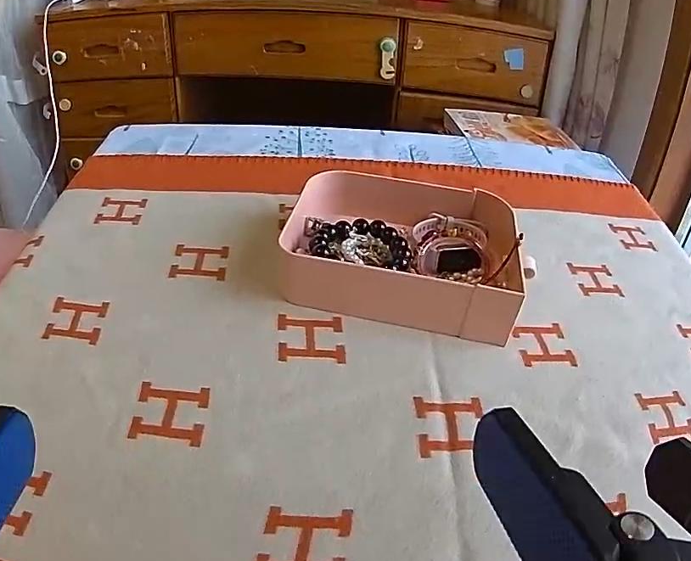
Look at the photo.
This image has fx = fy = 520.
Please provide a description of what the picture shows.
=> A pink box containing bracelets and a watch rests on a surface covered by a cream and orange cloth patterned with the letter H, with a piece of furniture with drawers behind it.
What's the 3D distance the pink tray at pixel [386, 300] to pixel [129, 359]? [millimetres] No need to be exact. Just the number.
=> 183
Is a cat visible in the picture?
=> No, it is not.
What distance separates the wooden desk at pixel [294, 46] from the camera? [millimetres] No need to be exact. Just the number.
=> 1036
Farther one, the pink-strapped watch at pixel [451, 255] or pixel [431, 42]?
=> pixel [431, 42]
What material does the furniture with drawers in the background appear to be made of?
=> Brown wood
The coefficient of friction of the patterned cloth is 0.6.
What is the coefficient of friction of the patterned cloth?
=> The coefficient of friction of the patterned cloth is 0.6.
